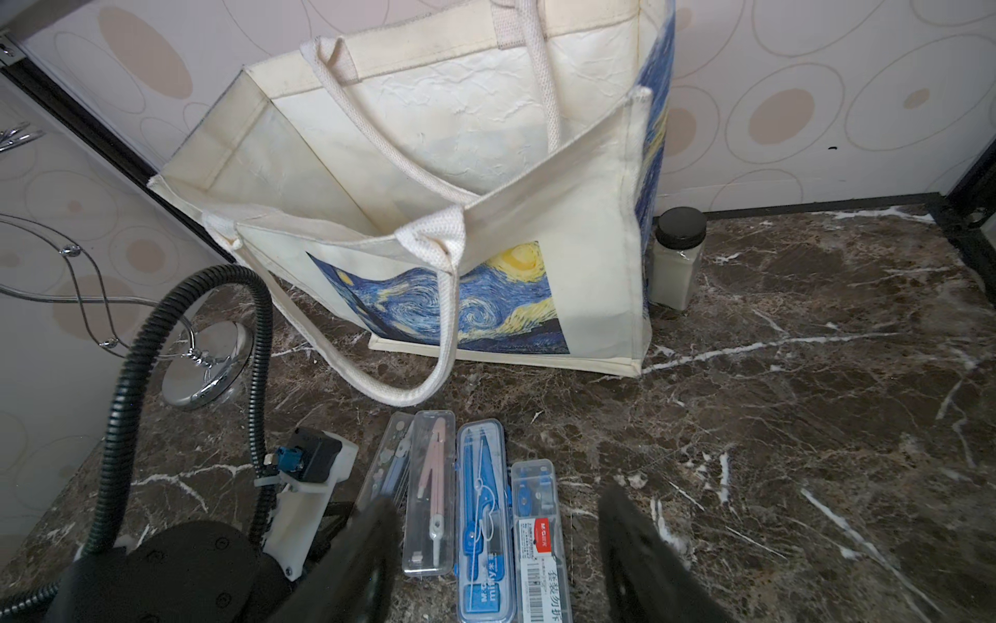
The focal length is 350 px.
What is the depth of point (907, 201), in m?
0.395
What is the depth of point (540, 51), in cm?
24.5
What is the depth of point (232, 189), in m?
0.303
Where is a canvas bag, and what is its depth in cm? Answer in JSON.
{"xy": [378, 170], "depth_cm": 38.5}
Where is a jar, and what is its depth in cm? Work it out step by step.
Position in the image: (679, 228)
Endpoints: (666, 305), (684, 206)
Span in the image = √((684 - 666)² + (305 - 206)²) = 101 px
True span ≈ 10.3 cm
Distance = focal length · true span / span in the image = 350 · 10.3 / 101 = 35.7 cm
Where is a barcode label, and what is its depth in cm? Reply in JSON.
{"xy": [537, 563], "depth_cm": 28.7}
